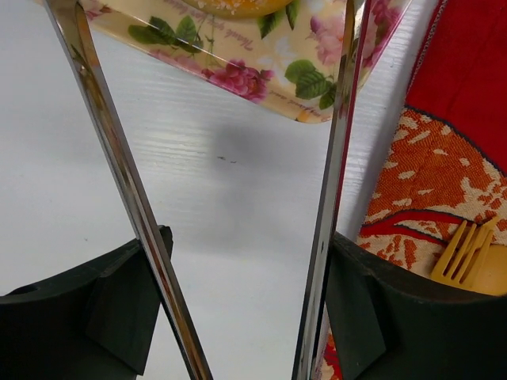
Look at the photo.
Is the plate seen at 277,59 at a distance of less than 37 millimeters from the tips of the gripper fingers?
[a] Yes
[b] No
[b]
